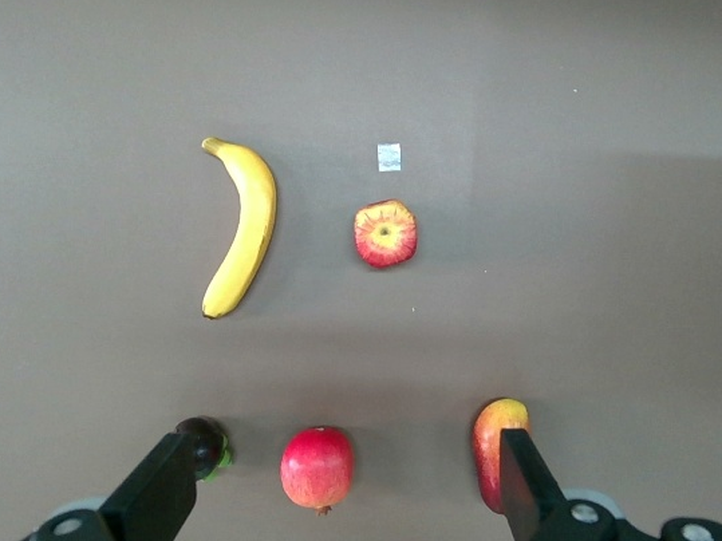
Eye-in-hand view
Input: left/right + up/down from the gripper's centerline to the banana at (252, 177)
Reply in plain English.
Output: The offset is 12.5 centimeters left and 10.1 centimeters up.
Input: Distance the end effector must still advance to draw even with the pomegranate at (318, 461)? Reply in plain English.
Output: Roughly 33.5 centimeters ahead of the tips.
Input: Distance the end effector must still advance to draw even with the banana? Reply in plain English.
Output: The banana is 38.0 centimeters ahead.
Input: The pomegranate at (318, 461), left or right of the fingertips, and how much? Reply in plain English.
Output: I'd say 5.5 centimeters left.
Input: If the end effector should aim straight at the small pale tag, what in-plane move is needed? Reply in plain English.
Output: Move the gripper 1.3 centimeters right and 13.1 centimeters up.
Input: What is the forward (approach-axis) distance from the jaw tips to the apple at (502, 414)? Reply in plain English.
Output: Roughly 36.4 centimeters.
